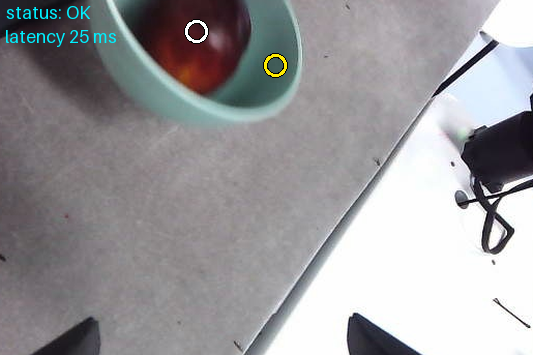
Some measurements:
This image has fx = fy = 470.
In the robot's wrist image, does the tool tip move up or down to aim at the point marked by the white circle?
Up
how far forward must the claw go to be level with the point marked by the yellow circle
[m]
0.209 m
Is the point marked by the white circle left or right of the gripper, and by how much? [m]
Left: 0.017 m
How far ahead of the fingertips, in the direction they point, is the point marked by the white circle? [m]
0.175 m
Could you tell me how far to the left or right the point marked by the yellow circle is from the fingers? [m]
Right: 0.031 m
